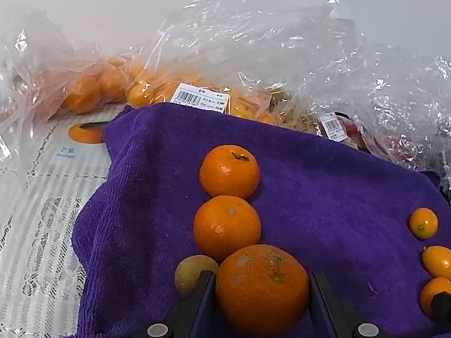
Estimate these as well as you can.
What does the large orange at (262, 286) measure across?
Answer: Looks like 3.8 cm.
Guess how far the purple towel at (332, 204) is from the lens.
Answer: Maybe 24.5 cm.
